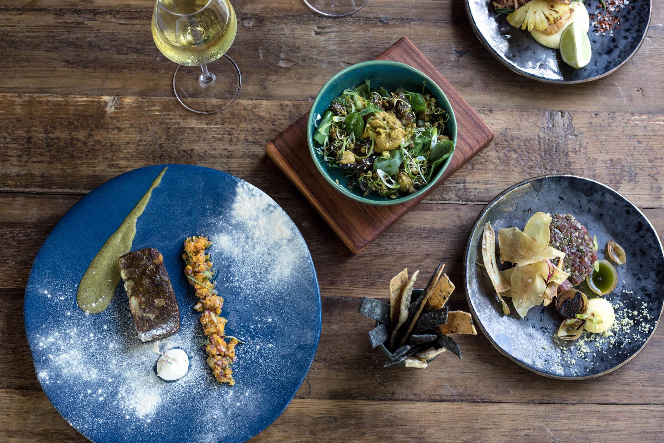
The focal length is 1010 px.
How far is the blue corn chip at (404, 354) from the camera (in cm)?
103.9
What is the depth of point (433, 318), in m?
1.022
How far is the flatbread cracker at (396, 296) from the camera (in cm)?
104.8
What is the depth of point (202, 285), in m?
1.071
